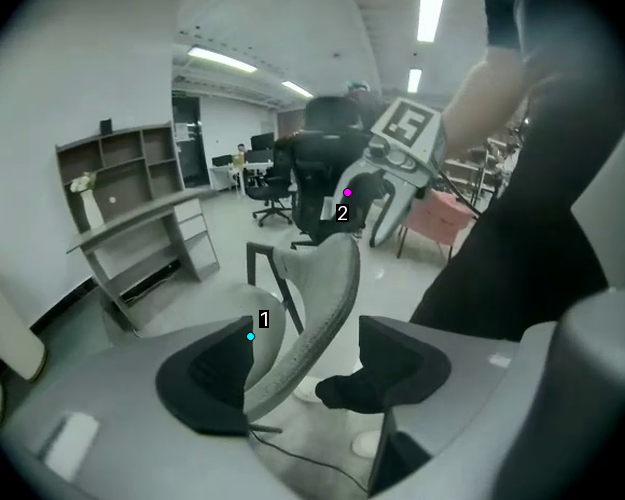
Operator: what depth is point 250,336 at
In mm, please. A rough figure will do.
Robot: 80 millimetres
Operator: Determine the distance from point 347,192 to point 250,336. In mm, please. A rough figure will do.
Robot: 224 millimetres
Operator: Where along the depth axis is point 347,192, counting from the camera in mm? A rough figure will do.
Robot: 236 millimetres
